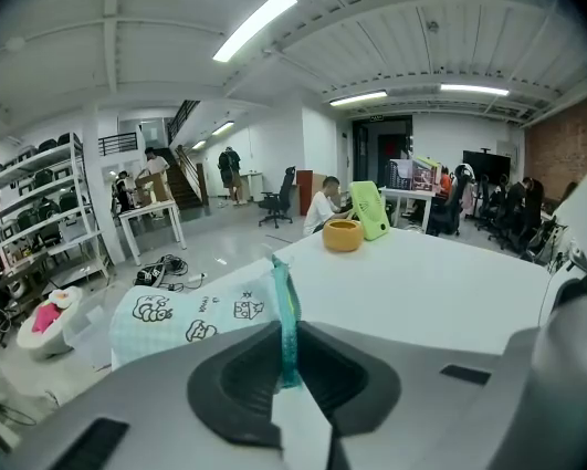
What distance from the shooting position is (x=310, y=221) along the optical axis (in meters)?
1.911

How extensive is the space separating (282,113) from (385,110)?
107.92 inches

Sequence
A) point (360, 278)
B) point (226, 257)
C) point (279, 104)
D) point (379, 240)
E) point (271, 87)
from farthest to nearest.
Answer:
point (279, 104)
point (271, 87)
point (226, 257)
point (379, 240)
point (360, 278)

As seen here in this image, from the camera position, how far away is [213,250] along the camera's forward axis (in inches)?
87.89

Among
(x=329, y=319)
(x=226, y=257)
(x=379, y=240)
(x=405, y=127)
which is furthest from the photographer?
(x=405, y=127)

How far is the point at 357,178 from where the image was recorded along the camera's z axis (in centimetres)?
520.4

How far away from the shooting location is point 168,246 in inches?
97.15

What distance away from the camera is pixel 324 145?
3.803m

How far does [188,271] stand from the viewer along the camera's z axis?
5.544 feet

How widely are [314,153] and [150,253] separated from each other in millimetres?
3792

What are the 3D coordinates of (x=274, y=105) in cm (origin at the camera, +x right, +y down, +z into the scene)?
(-40.9, -302.2, 333.9)

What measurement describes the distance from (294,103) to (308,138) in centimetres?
83.3

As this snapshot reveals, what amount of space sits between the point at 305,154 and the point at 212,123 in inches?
128.92

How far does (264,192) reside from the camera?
3364 millimetres

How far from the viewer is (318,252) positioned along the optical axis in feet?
1.257

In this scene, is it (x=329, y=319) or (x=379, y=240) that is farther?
(x=379, y=240)

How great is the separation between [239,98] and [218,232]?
9.219 feet

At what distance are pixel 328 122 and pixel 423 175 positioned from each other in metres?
3.176

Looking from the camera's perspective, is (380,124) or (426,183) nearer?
(426,183)

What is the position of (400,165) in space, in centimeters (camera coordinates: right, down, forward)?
(117.4, -76.7, 159.6)

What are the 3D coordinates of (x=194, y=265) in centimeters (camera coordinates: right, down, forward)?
(-120.5, 37.2, 181.4)

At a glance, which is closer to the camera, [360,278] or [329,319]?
[329,319]

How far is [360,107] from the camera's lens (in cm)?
369.6
